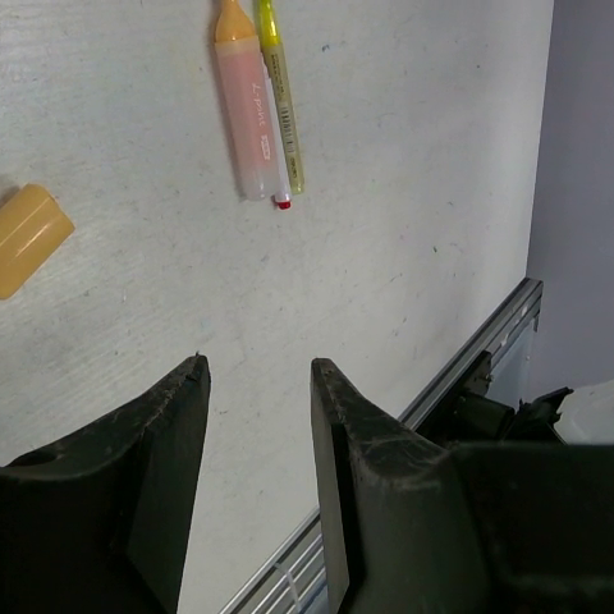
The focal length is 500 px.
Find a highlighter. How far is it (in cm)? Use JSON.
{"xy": [241, 67], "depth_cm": 23.8}
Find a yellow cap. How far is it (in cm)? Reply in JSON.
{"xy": [236, 26], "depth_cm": 23.0}
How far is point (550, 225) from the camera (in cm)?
70.9
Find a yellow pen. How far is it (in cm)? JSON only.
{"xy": [269, 32], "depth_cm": 25.3}
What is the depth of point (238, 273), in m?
0.289
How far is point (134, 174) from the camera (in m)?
0.225
